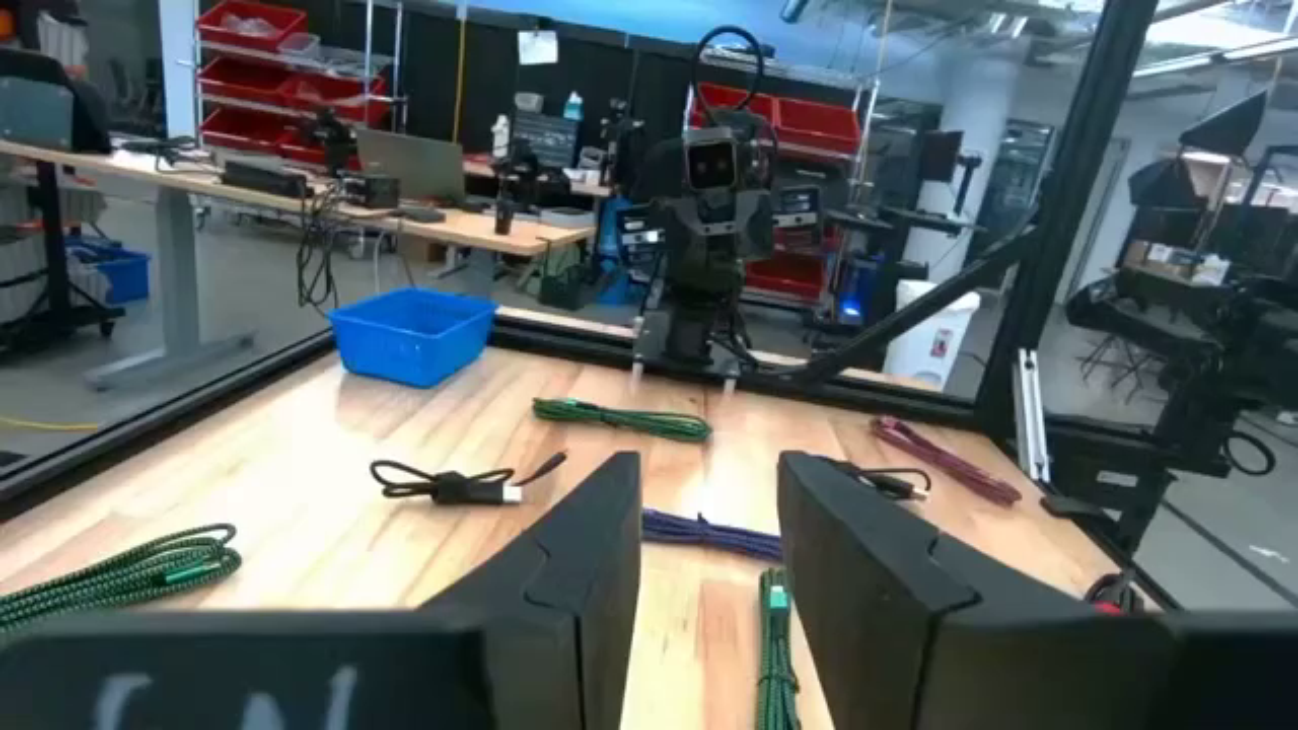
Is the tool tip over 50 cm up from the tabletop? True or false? False
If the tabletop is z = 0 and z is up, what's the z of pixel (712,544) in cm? 0 cm
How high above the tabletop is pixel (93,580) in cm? 2 cm
